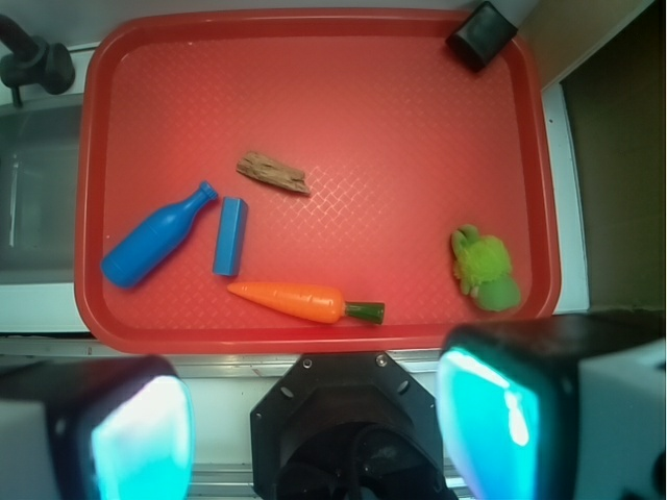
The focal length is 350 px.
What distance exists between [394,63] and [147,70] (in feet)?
0.778

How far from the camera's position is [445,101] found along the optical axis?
12.48 inches

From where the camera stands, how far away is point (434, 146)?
1.028ft

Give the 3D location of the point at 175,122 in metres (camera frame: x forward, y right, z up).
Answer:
(0.313, -0.131, 0.123)

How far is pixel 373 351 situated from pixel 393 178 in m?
0.153

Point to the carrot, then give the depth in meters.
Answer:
(301, 301), 0.276 meters

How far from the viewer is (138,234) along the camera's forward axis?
0.274 m

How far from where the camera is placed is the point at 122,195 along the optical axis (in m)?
0.307

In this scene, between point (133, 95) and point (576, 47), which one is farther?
point (133, 95)

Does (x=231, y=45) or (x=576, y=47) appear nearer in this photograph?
(x=576, y=47)

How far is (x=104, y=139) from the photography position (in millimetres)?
311

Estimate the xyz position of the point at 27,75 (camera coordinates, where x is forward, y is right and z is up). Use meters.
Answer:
(0.301, -0.281, 0.175)

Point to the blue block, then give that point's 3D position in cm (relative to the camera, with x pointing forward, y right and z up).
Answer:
[229,235], at (27.4, -6.9, 1.5)

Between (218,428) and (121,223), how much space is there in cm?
20.0

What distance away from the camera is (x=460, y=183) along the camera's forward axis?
1.019 feet

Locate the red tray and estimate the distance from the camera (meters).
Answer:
(418, 94), 0.317 meters

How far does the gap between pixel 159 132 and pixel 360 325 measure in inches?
9.92

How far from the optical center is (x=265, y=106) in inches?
12.36

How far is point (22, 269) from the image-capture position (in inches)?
12.12
